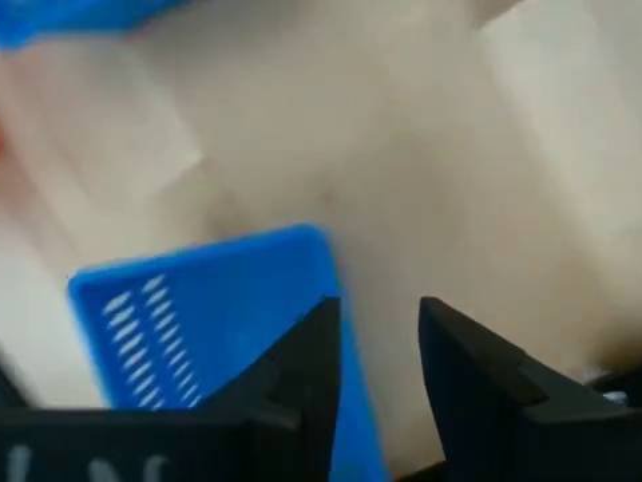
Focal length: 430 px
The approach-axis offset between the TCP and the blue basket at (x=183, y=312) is 0.111 m.
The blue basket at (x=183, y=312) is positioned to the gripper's left.
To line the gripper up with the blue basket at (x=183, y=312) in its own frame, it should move 0.101 m to the left and 0.063 m down.
